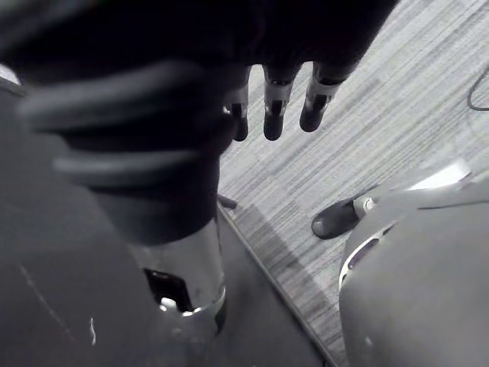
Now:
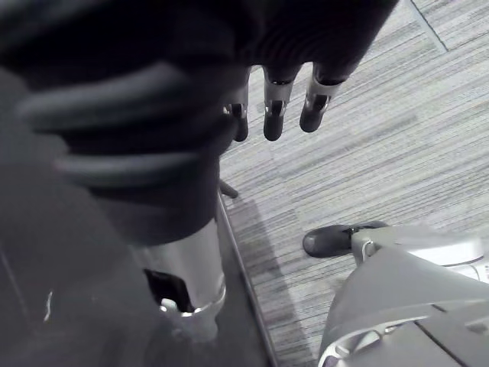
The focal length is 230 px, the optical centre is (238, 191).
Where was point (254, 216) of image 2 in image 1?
[258, 219]
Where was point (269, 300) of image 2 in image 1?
[298, 294]
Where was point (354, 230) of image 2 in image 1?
[354, 199]
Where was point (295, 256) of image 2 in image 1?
[309, 244]
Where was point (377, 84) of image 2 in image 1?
hidden
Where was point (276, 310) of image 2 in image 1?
[308, 302]
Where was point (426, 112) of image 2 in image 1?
[386, 73]
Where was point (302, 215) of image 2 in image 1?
[303, 203]
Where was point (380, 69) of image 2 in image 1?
hidden
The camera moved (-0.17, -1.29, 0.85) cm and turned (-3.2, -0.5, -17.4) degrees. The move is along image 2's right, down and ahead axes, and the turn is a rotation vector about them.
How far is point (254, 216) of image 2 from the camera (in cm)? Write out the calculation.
Match in image 1: (258, 219)
Lens distortion: small
With the camera's turn undone = (258, 219) rotated by (3.2, 0.5, 17.4) degrees = (253, 211)
Disparity in y = 211 − 216 = -5 px, too small to triangulate
Estimated depth ≈ 63.8 cm
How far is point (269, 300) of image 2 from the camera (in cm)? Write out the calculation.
Match in image 1: (298, 294)
Lens distortion: small
With the camera's turn undone = (298, 294) rotated by (3.2, 0.5, 17.4) degrees = (268, 292)
Disparity in y = 292 − 300 = -8 px, too small to triangulate
Estimated depth ≈ 59.1 cm
